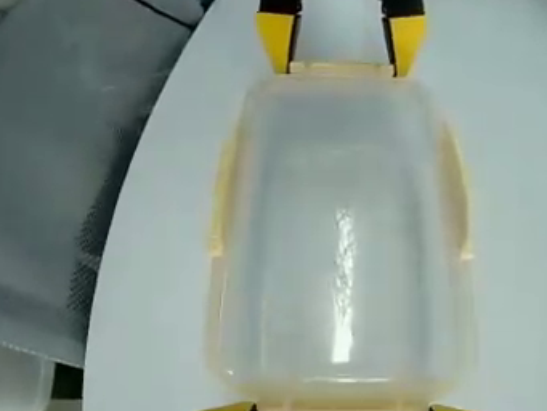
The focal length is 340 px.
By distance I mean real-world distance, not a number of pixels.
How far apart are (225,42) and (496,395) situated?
0.403m

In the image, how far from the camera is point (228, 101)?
0.953ft

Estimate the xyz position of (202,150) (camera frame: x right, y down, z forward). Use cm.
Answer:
(-5.7, -4.4, 26.5)

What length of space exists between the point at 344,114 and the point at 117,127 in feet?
0.702

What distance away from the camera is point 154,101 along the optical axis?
337 millimetres

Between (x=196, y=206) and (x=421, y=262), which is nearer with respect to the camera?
(x=421, y=262)

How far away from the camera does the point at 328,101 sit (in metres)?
0.255

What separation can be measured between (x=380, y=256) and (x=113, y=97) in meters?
0.291

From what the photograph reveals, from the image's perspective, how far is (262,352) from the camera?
0.587 ft

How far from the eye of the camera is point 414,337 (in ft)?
0.556

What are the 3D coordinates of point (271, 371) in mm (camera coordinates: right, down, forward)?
(-4, 91, 171)

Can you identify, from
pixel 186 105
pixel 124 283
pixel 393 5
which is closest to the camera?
pixel 393 5

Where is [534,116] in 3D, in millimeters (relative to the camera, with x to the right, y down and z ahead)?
(243, -95, 245)

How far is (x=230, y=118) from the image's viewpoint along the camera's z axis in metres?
0.279

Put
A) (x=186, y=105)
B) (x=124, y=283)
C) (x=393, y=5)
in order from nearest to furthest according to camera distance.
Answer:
(x=393, y=5), (x=124, y=283), (x=186, y=105)

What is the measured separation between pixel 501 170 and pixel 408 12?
146 mm

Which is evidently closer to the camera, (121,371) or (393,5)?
(393,5)

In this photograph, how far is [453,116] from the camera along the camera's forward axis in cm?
25.2

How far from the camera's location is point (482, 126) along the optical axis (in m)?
0.243

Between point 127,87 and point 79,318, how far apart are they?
228mm

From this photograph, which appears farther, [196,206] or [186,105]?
[186,105]

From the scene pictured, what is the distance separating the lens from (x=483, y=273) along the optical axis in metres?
0.183
